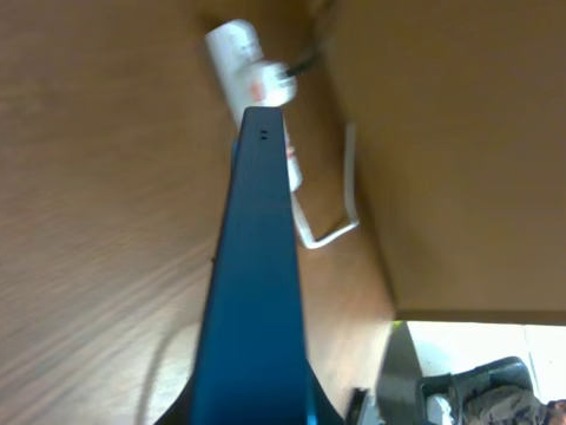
Of the two, pixel x=215, y=177 and pixel x=362, y=90, the farther is pixel x=362, y=90.
From the viewpoint of this photo, pixel x=31, y=337 is 0.21 metres away.
Between pixel x=94, y=124 and pixel x=238, y=72, the one more in the foreground is pixel x=94, y=124.
Pixel x=540, y=32 appears at a camera distance of 0.61 metres.
The straight-line distance between pixel x=387, y=82 and pixel x=238, y=72 is 0.41 metres.
